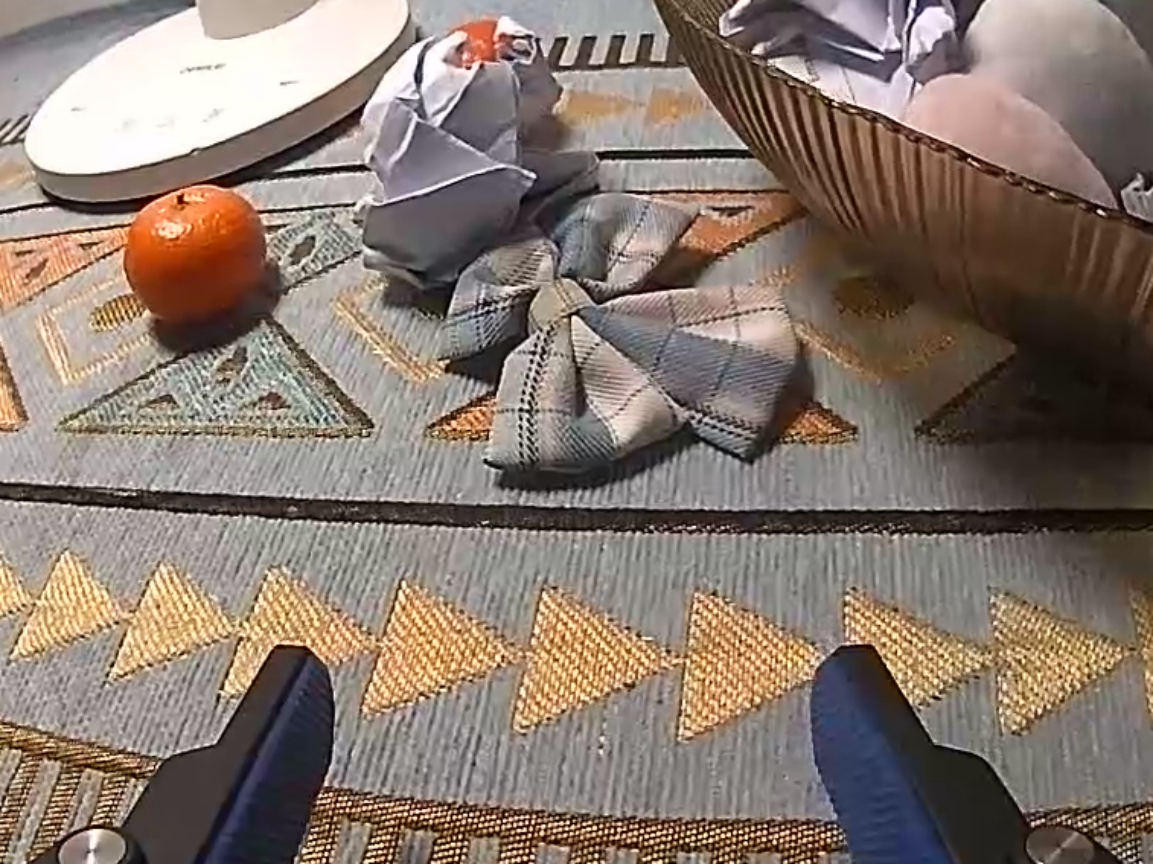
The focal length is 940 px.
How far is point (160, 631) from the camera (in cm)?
17.5
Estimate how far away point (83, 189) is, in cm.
29.2
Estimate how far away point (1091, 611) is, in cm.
15.0
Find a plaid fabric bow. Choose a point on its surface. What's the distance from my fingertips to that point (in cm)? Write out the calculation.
Where the fingertips would meet: pixel (569, 672), depth: about 12.9 cm
Plaid fabric bow: pixel (617, 363), depth: about 19.4 cm
Ahead = object depth - fingertip depth = 19.4 - 12.9 = 6.5 cm
Right of the fingertips: about 1.0 cm
Down from the fingertips: about -4.7 cm
Total distance = sqrt(ahead^2 + right^2 + down^2) = sqrt(6.5^2 + 1.0^2 + (-4.7)^2) = 8.1 cm
